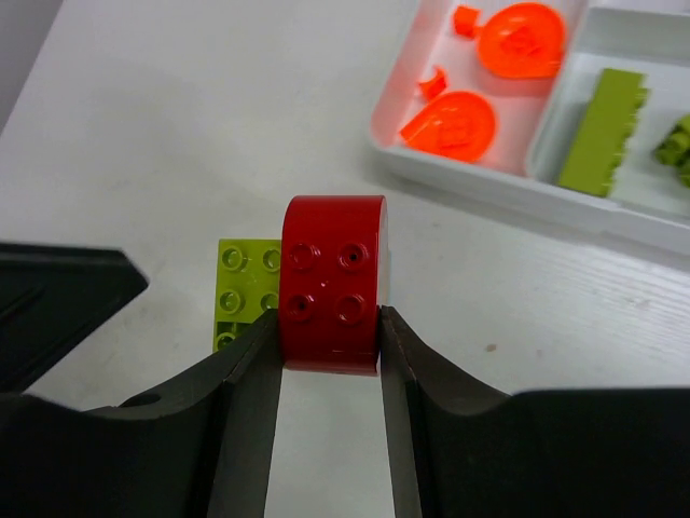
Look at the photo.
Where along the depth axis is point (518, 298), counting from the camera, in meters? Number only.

0.235

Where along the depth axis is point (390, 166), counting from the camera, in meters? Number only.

0.259

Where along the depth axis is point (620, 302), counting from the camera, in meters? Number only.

0.217

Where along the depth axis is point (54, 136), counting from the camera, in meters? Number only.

0.414

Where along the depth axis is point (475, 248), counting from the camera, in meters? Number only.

0.248

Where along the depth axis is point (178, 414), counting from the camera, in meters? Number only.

0.060

